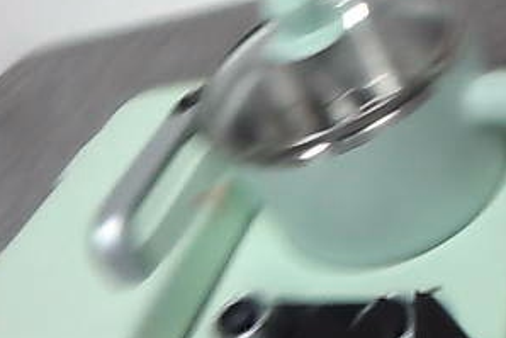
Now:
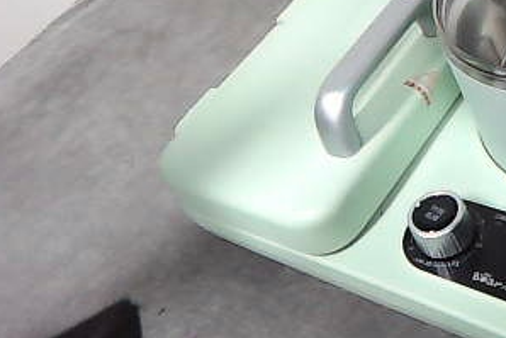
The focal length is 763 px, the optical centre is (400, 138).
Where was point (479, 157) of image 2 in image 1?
[287, 254]
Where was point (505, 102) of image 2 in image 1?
[289, 183]
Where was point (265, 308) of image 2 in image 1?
out of view
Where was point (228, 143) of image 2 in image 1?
[10, 308]
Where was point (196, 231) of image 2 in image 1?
out of view
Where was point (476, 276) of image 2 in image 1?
out of view
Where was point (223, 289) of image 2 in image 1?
out of view
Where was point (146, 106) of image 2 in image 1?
out of view
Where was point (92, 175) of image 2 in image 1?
out of view
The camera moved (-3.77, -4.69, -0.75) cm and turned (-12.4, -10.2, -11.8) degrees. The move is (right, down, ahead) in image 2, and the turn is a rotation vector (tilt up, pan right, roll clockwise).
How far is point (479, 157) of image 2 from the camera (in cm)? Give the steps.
In image 1: (287, 254)
Lens distortion: small
With the camera's turn undone = (287, 254) rotated by (12.4, 10.2, 11.8) degrees = (420, 77)
Shift in y = 77 − 157 = -80 px
Pixels from centre = 77 − 138 = -61 px
Depth = (focal length × move down − pixels from centre × move ahead) / shift = (763 × (-4.69) − (-61) × (-0.75)) / (-80) = (-3578.47 − 45.75) / (-80) = -3624.22 / (-80) = 45.3 cm
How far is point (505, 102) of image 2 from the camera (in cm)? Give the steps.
In image 1: (289, 183)
Lens distortion: small
With the camera's turn undone = (289, 183) rotated by (12.4, 10.2, 11.8) degrees = (435, 8)
Shift in y = 8 − 102 = -94 px
Pixels from centre = 8 − 138 = -130 px
Depth = (focal length × move down − pixels from centre × move ahead) / shift = (763 × (-4.69) − (-130) × (-0.75)) / (-94) = (-3578.47 − 97.5) / (-94) = -3675.97 / (-94) = 39.1 cm
